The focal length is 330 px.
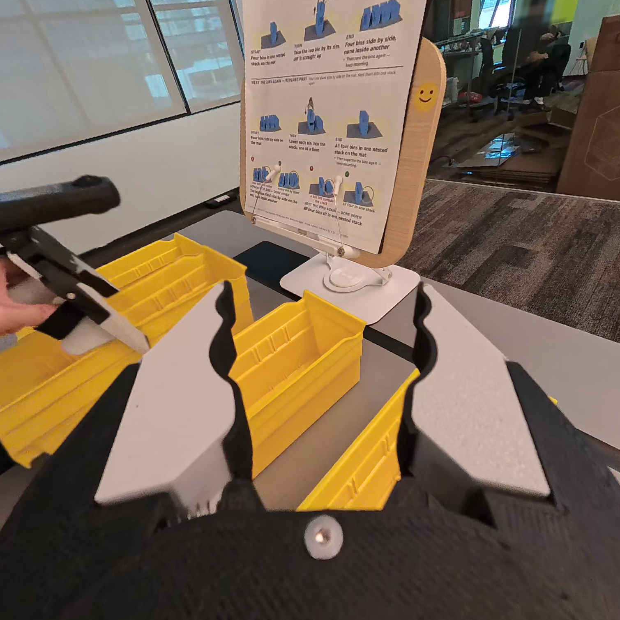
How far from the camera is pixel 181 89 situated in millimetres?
2846

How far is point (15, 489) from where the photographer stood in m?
0.404

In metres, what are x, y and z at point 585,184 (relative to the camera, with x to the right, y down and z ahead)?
(1.820, -0.826, 2.054)

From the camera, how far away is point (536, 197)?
2.235 m

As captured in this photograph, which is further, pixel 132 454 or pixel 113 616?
pixel 132 454

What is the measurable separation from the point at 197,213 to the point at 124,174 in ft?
2.063

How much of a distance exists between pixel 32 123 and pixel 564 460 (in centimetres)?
323.5

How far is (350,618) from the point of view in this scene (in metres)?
0.043

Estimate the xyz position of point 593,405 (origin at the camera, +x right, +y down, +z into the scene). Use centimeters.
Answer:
(31.1, 10.4, 34.4)

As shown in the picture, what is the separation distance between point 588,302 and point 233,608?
6.051 ft

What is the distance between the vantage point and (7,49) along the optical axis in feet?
7.048

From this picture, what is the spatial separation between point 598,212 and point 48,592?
2.708 metres

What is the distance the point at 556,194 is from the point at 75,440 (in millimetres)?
2905

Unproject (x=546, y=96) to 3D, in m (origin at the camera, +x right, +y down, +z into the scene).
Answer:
(3.059, -2.755, 4.041)

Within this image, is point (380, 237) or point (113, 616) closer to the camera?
point (113, 616)

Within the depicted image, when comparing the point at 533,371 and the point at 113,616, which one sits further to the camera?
the point at 533,371

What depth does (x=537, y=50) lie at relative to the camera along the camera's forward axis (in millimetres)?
3796

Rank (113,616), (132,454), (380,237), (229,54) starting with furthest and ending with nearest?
(229,54) > (380,237) > (132,454) > (113,616)

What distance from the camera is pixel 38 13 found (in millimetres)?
2171

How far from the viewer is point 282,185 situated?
489 mm

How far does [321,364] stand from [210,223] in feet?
2.371

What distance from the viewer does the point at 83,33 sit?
92.25 inches

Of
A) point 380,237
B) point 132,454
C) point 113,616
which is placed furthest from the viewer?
point 380,237
